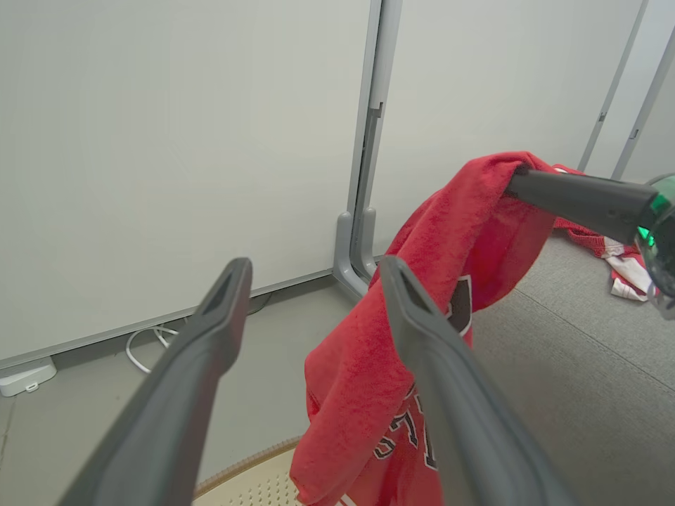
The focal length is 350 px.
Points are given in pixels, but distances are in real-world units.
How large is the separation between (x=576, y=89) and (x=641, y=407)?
1166mm

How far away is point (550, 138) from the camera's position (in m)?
1.19

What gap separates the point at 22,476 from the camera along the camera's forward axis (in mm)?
488

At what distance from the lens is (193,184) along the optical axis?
0.62m

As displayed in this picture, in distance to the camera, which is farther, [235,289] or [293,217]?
[293,217]

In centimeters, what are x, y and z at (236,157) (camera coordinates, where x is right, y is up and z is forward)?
(-19.0, 18.1, 64.0)

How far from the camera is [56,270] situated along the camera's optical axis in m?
0.56

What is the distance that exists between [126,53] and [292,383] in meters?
0.64

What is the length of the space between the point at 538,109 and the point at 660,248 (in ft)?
3.82

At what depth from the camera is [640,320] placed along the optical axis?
37.7 centimetres

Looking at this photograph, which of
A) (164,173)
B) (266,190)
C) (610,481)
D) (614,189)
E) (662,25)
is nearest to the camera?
(614,189)

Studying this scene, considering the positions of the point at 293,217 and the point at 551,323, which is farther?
the point at 293,217

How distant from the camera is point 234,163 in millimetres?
644

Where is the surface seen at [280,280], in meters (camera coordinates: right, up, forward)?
(-0.140, -0.068, 0.845)

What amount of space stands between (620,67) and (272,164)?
131.1 centimetres

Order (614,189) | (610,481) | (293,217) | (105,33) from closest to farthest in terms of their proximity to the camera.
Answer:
(614,189) < (610,481) < (105,33) < (293,217)

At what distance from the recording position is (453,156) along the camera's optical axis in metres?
0.97

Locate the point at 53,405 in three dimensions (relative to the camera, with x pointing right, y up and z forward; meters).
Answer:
(-0.513, -0.277, 0.594)

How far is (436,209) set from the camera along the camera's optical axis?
0.17 meters

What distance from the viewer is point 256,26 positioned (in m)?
0.55

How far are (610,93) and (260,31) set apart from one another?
4.323 ft

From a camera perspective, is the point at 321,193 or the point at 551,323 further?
the point at 321,193

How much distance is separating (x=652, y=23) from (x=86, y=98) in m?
1.57
